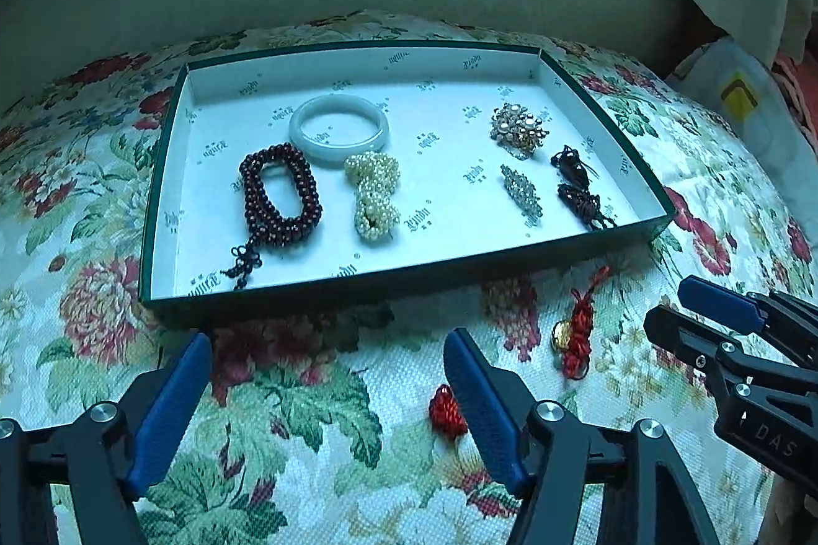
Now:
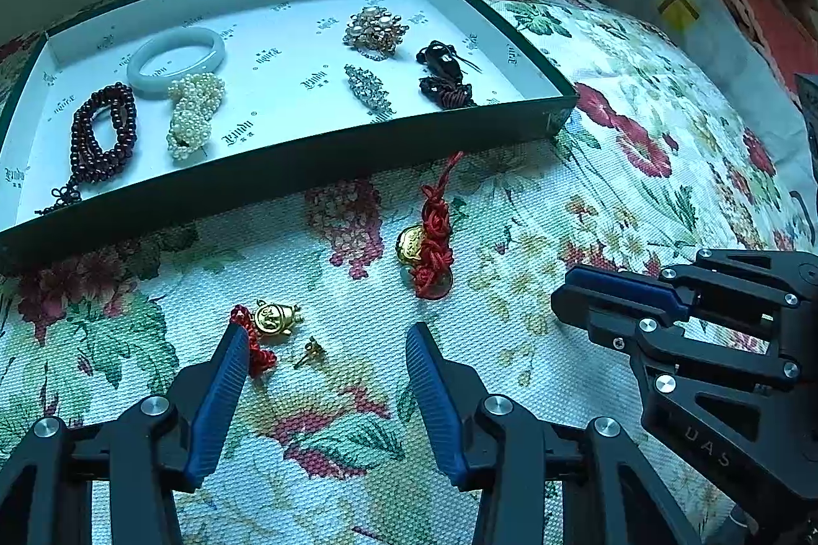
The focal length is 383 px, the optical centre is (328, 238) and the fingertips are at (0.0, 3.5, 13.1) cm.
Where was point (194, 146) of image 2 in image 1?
[384, 229]
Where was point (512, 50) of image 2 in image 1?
[625, 161]
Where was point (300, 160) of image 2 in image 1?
[484, 264]
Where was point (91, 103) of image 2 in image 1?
[259, 159]
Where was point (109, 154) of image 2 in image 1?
[296, 223]
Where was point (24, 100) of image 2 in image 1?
[174, 138]
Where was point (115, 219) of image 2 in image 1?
[314, 296]
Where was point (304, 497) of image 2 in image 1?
[478, 534]
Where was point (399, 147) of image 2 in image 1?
[553, 257]
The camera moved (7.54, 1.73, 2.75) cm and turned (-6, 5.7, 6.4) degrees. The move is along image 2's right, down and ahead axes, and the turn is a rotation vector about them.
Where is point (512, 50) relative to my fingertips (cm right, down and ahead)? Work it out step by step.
Match in image 1: (625, 161)
Lens distortion: too large to triangulate
Depth ≈ 21.3 cm
Right of the camera ≈ 12.4 cm
Down from the camera ≈ -12.6 cm
Offset = (right, down, depth) - fingertips = (12.4, -12.6, 21.3) - (0.0, 3.5, 13.1) = (12.4, -16.1, 8.2) cm
Between the fingers? no
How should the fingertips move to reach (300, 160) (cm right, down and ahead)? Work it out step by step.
Match in image 1: (484, 264)
Lens distortion: too large to triangulate
Depth ≈ 15.5 cm
Right of the camera = (x - centre x) × depth / focal length = (300 - 328) × 15.5 / 383 = -1.1 cm
Down from the camera = (y - centre y) × depth / focal length = (160 - 238) × 15.5 / 383 = -3.2 cm
Offset = (right, down, depth) - fingertips = (-1.1, -3.2, 15.5) - (0.0, 3.5, 13.1) = (-1.1, -6.7, 2.4) cm
Between the fingers? no
